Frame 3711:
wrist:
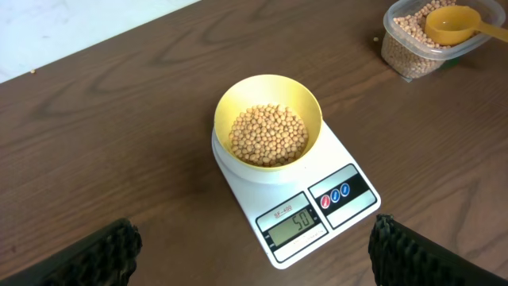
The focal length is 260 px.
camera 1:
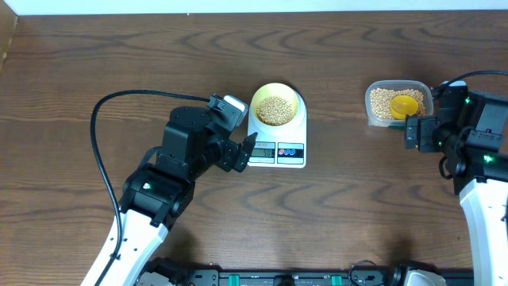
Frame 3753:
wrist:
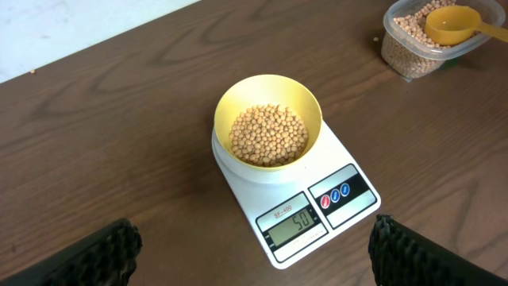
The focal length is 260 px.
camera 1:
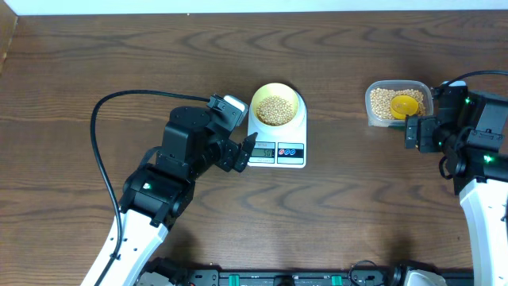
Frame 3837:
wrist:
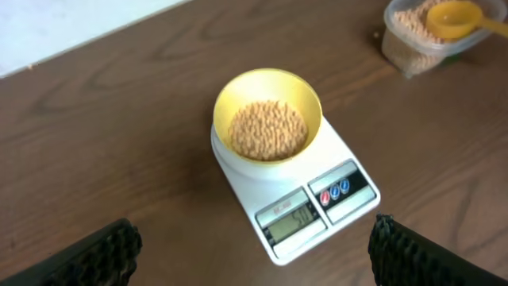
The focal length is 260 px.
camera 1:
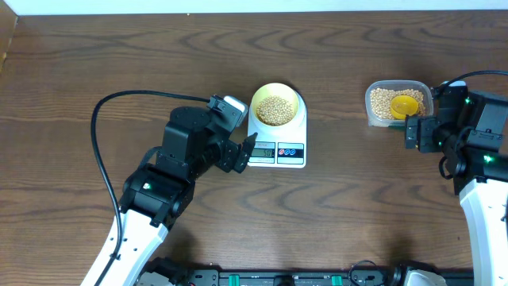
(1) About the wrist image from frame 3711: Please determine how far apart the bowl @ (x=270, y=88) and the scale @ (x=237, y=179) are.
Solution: 12.0 cm
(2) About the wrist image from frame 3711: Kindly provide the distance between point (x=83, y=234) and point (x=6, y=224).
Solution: 10.4 cm
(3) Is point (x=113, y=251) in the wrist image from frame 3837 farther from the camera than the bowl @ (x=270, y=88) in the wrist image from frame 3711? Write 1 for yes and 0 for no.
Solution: 0
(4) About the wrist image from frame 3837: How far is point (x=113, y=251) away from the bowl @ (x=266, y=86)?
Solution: 26.8 cm
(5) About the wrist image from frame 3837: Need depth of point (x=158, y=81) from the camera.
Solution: 41.5 cm
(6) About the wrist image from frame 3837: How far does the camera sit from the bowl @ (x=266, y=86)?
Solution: 32.3 cm
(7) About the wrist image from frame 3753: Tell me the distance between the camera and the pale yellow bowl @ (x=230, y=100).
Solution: 30.9 cm
